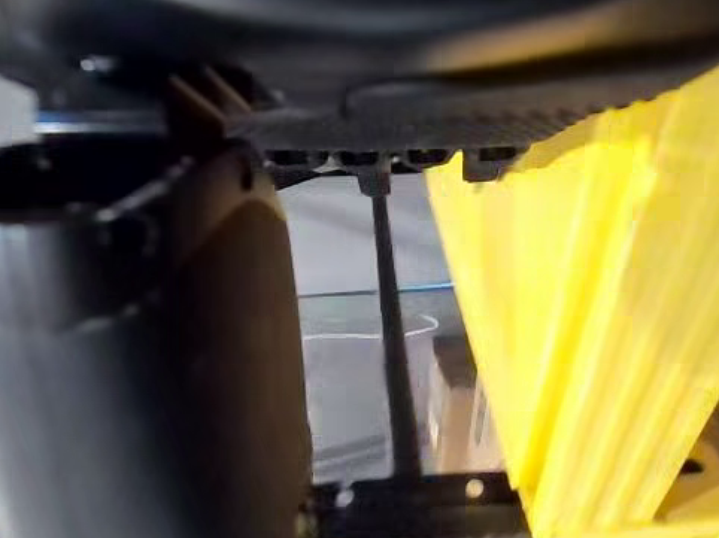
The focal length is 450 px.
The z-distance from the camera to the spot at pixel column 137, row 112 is 0.050 metres.
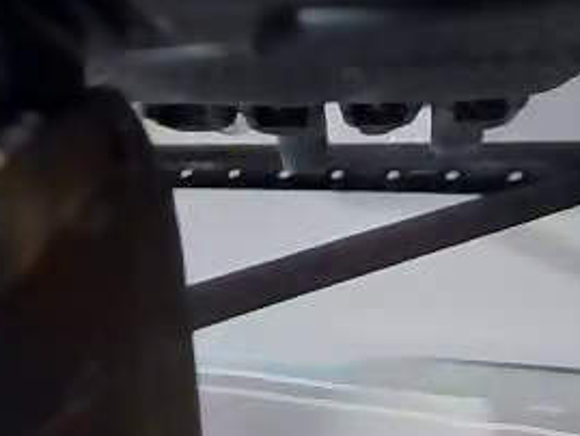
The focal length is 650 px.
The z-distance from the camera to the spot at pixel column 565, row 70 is 0.072 metres.
